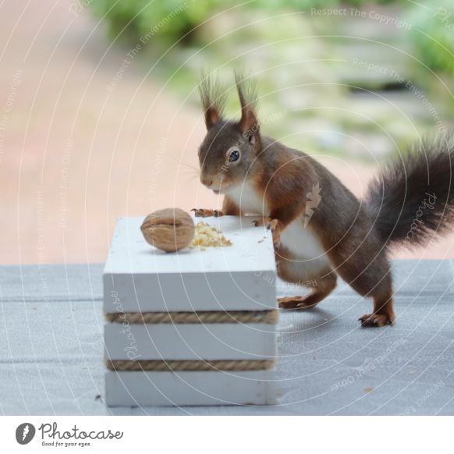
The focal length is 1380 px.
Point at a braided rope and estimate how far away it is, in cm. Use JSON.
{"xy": [194, 317], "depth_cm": 97.0}
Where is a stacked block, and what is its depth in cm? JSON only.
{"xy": [190, 319], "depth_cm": 97.1}
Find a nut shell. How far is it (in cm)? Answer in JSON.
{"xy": [168, 229], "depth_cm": 100.8}
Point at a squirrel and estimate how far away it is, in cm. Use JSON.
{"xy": [338, 214], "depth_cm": 114.3}
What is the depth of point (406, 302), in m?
1.228
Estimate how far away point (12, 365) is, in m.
1.069
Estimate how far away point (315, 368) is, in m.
1.064
